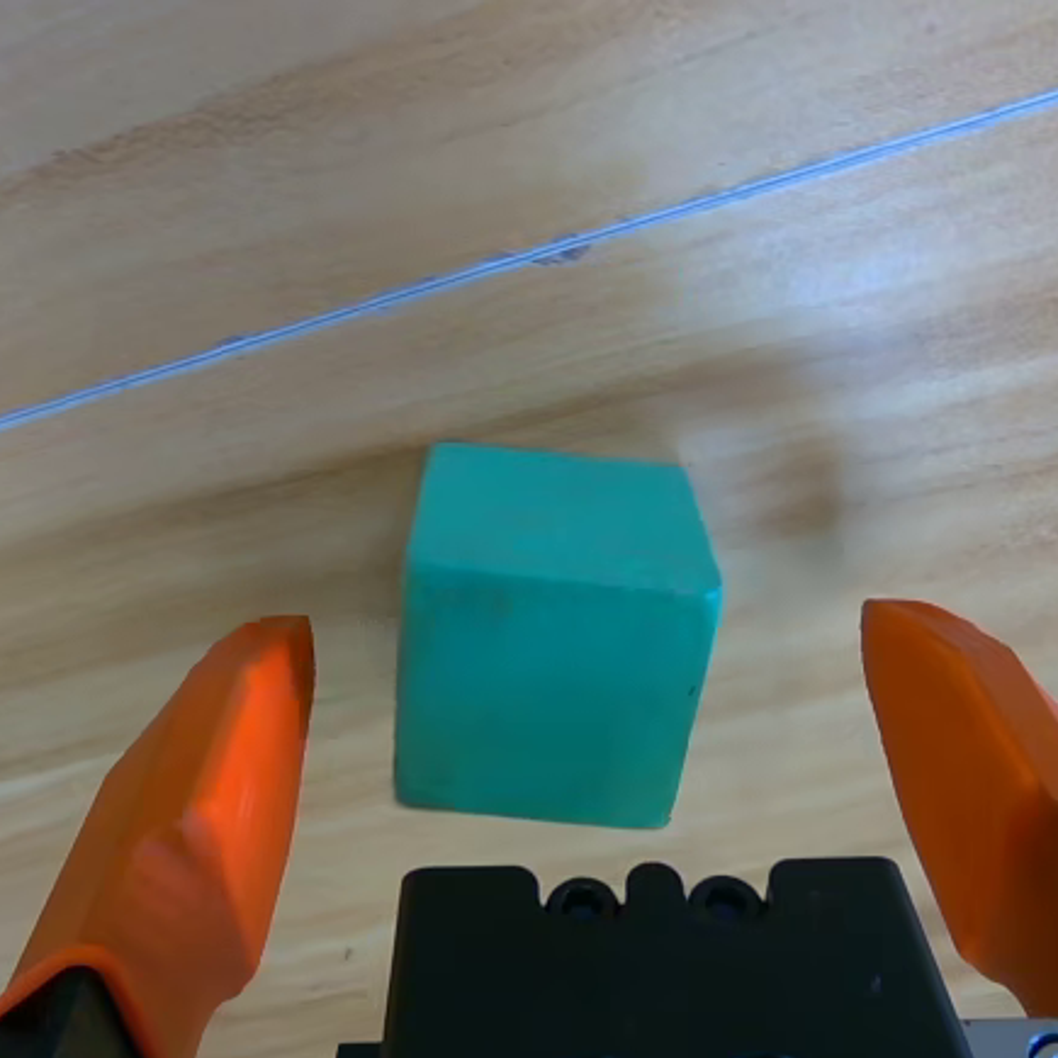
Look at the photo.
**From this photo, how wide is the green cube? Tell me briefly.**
The span of the green cube from edge to edge is 39 mm.

